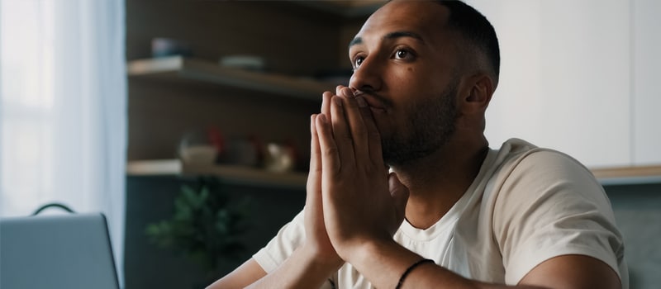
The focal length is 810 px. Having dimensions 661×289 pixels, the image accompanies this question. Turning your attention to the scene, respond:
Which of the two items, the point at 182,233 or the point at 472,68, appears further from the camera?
the point at 182,233

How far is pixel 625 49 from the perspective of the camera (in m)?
2.48

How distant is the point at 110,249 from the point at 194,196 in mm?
1661

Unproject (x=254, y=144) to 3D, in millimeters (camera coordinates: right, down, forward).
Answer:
(-320, -2, 3432)

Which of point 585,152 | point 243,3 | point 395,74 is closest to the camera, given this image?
point 395,74

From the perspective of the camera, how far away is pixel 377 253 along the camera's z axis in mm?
1118

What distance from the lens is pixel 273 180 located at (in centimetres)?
343

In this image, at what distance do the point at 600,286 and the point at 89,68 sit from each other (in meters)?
2.25

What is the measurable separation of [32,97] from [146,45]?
0.64 meters

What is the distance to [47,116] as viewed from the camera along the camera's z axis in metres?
2.80

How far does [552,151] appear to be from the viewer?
127 centimetres

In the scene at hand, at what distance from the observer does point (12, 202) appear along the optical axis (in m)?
2.66

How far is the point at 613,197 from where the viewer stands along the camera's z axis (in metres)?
2.89

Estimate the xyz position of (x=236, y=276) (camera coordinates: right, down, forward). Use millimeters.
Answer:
(-186, 261, 1607)

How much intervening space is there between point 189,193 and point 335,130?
1836mm

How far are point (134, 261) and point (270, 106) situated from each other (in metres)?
1.05

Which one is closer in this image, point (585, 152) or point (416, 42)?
point (416, 42)

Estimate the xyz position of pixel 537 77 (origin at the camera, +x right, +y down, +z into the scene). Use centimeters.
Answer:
(68, -22, 267)

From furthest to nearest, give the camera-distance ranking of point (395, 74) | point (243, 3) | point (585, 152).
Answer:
1. point (243, 3)
2. point (585, 152)
3. point (395, 74)

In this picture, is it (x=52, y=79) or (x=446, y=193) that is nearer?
(x=446, y=193)

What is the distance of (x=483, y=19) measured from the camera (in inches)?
59.2

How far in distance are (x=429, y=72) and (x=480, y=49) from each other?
0.16 m

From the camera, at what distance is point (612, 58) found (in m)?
2.51
